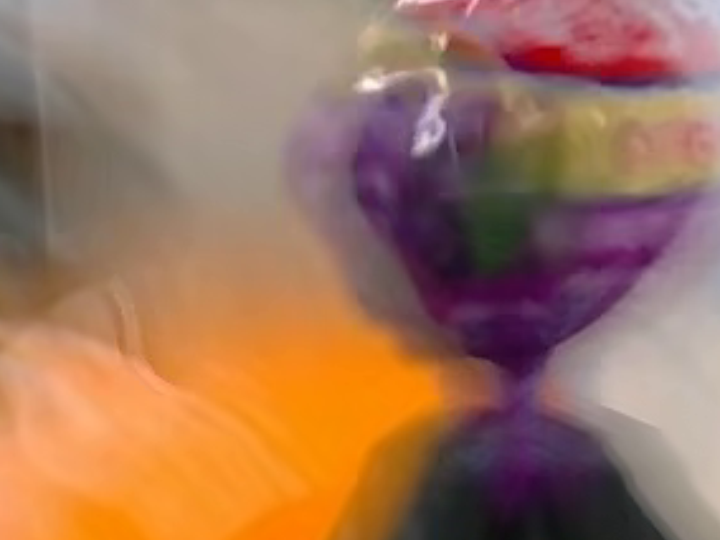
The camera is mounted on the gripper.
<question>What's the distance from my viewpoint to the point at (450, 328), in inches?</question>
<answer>Close to 3.6 inches.</answer>
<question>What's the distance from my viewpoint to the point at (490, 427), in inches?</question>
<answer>Close to 3.4 inches.</answer>
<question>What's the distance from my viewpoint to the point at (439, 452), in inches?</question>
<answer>Close to 3.3 inches.</answer>
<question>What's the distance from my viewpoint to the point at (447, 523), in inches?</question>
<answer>Close to 3.0 inches.</answer>
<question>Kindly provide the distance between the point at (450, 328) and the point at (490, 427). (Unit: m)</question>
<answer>~0.011 metres</answer>
